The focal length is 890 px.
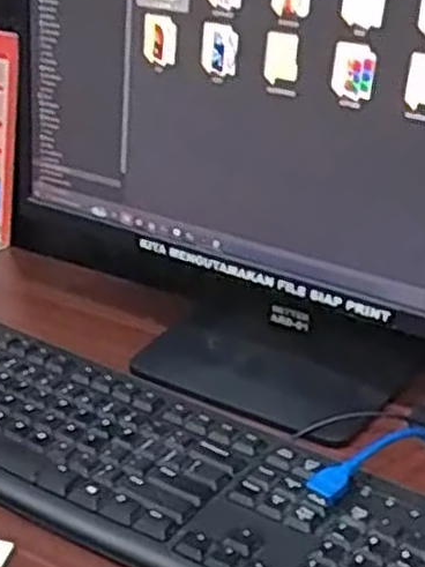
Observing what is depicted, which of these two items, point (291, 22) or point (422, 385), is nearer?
point (291, 22)

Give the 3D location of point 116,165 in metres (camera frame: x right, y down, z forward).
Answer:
(-0.080, -0.097, 0.731)

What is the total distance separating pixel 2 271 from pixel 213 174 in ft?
0.944

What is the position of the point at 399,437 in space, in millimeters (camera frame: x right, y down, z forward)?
(124, 103, 596)

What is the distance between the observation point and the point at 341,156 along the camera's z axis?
63.1 centimetres

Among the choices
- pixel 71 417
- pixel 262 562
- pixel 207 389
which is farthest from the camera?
pixel 207 389

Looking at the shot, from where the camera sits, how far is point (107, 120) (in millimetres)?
720

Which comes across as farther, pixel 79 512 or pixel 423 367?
pixel 423 367

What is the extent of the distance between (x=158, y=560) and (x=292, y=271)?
251 millimetres

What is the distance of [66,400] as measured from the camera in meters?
0.623

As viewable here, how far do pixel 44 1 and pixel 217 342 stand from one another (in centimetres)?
31.0

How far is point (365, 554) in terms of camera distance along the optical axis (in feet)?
1.625

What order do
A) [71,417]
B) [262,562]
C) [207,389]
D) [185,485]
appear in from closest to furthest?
[262,562] < [185,485] < [71,417] < [207,389]

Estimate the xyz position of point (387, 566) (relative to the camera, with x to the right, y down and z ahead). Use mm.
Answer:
(96, 156, 488)

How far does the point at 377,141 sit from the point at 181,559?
12.09 inches

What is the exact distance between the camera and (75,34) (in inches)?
27.72

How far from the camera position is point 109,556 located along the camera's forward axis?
1.640 ft

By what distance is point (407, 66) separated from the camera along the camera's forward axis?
57.9 cm

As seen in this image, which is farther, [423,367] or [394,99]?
[423,367]

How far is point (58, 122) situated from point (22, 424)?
0.933ft

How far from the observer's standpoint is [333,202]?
0.657m

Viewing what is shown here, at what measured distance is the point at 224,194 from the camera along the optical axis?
69.2 centimetres

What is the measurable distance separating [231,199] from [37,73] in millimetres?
207
